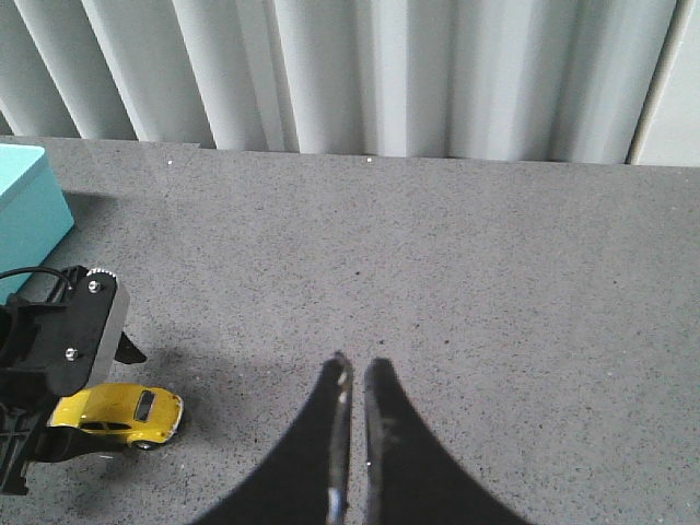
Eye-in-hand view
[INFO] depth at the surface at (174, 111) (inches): 29
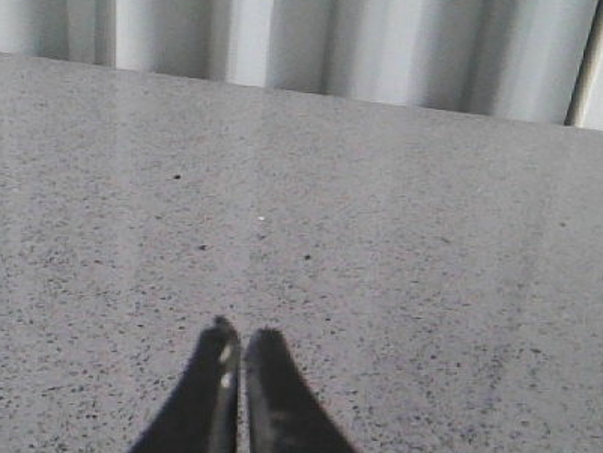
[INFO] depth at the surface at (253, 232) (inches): 17
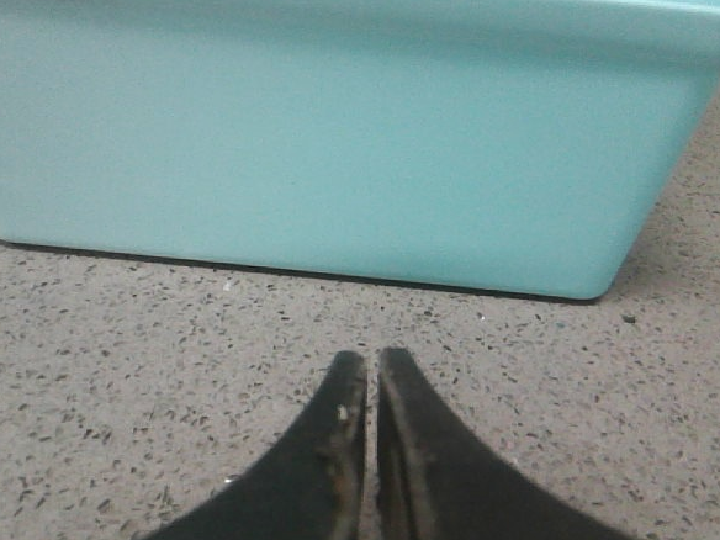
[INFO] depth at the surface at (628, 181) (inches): 7
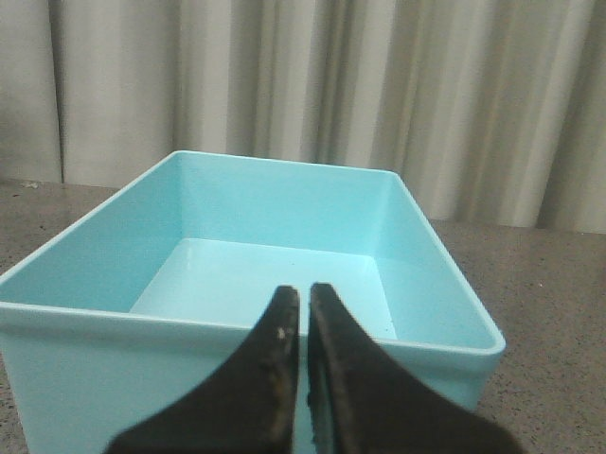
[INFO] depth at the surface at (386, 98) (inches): 25
